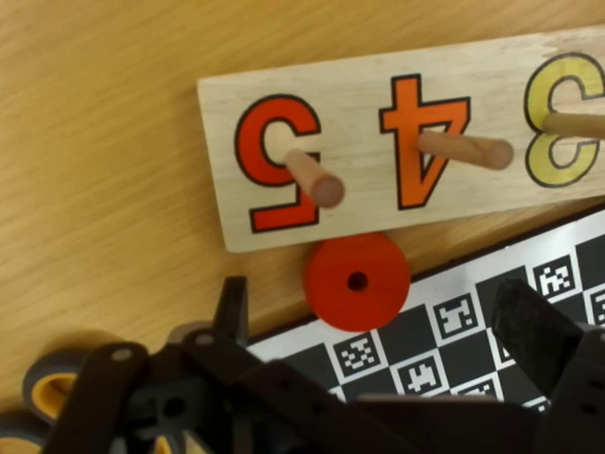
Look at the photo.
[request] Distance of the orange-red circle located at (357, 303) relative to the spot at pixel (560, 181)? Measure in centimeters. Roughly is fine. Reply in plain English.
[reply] The distance from the spot at pixel (560, 181) to the orange-red circle located at (357, 303) is 8 centimeters.
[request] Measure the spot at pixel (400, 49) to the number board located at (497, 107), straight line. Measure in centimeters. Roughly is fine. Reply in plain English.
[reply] In the real scene, the spot at pixel (400, 49) and the number board located at (497, 107) are separated by 3 centimeters, point to point.
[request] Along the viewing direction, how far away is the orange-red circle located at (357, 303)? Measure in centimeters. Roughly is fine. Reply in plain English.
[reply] Relative to the camera, the orange-red circle located at (357, 303) sits at a depth of 16 centimeters.
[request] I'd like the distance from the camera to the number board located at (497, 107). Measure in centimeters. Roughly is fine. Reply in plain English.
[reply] Relative to the camera, the number board located at (497, 107) sits at a depth of 14 centimeters.
